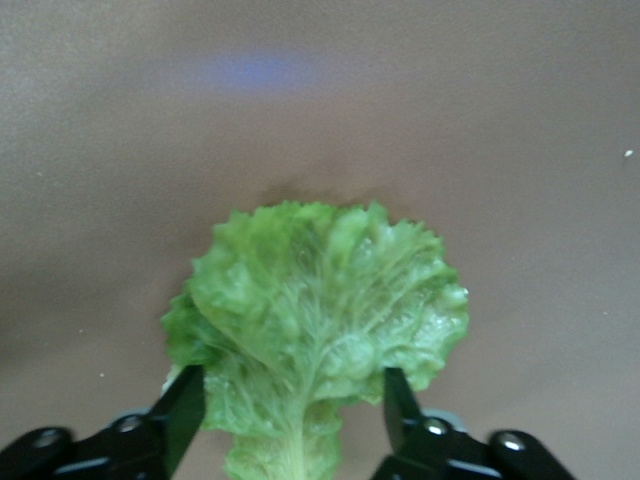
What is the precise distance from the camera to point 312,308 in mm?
139

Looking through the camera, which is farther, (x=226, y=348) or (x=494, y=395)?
(x=494, y=395)

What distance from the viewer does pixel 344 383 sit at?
14.8 centimetres

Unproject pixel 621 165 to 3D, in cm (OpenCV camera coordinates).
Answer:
(11.1, -2.8, 14.3)

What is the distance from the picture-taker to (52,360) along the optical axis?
0.15 meters

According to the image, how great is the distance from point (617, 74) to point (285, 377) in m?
0.15

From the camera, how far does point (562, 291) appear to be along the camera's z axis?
171 mm

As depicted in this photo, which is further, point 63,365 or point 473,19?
point 63,365

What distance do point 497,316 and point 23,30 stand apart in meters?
0.19

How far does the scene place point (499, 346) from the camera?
183 mm

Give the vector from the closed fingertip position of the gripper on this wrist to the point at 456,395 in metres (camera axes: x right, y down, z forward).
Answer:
(0.079, 0.019, 0.033)

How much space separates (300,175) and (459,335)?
0.10 m

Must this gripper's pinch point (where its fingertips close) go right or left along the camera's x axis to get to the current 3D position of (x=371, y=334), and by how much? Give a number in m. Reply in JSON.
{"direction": "right", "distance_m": 0.030}

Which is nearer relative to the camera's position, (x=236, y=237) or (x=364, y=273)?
(x=236, y=237)

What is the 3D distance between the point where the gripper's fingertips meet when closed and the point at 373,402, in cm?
4.3

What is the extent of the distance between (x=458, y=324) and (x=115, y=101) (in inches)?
5.78

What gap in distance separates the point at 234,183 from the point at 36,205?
63mm

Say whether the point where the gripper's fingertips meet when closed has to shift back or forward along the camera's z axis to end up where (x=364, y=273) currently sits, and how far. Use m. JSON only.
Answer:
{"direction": "back", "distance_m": 0.024}

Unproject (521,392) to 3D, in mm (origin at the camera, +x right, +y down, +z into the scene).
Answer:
(105, 80, 203)

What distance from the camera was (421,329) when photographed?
0.513 feet

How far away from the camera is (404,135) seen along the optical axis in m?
0.13

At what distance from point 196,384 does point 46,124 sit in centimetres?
9.9

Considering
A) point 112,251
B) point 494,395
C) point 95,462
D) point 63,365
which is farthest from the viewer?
point 494,395

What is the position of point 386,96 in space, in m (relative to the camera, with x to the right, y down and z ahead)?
(0.020, -0.045, 0.119)

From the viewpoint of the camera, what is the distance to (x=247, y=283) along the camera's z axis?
11.8 cm

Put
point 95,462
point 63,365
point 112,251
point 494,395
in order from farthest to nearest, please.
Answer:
point 494,395
point 63,365
point 112,251
point 95,462

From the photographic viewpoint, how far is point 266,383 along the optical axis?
147 mm
